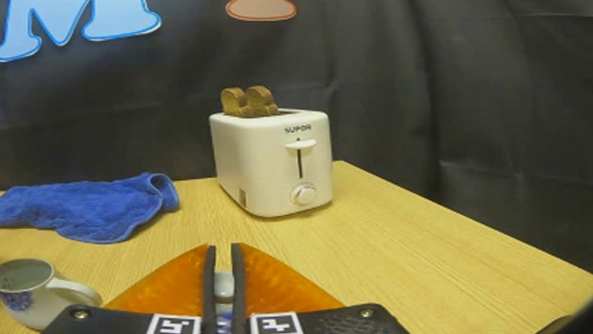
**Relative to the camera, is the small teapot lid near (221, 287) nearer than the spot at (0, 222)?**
yes

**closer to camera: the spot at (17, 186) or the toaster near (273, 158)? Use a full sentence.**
Between the spot at (17, 186) and the toaster near (273, 158), the one more in the foreground is the toaster near (273, 158).

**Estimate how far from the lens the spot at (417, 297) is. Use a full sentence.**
The estimated depth of the spot at (417, 297) from the camera is 22.5 centimetres.

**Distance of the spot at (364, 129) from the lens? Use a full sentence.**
The range from the camera to the spot at (364, 129) is 65.8 centimetres.

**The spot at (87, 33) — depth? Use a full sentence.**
The distance from the camera to the spot at (87, 33) is 42.8 centimetres.

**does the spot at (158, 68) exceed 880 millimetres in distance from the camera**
no

